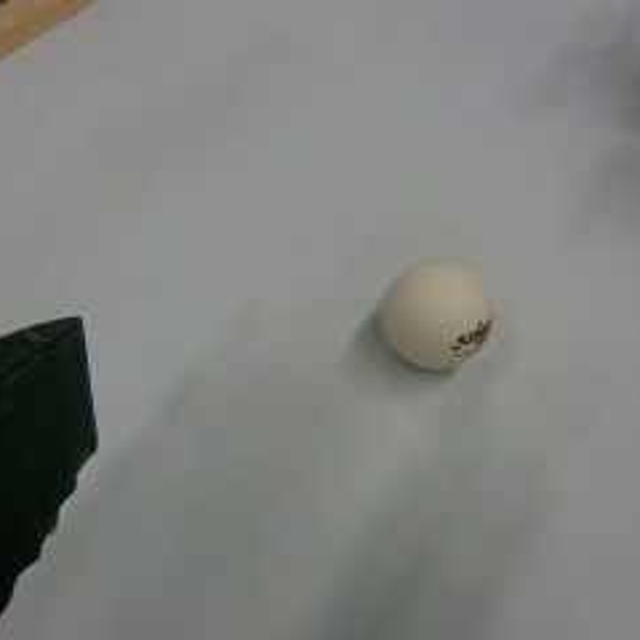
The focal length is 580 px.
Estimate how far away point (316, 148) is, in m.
0.300
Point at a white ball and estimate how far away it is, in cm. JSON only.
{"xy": [438, 300], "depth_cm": 19.7}
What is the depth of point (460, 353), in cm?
20.0
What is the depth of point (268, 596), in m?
0.181
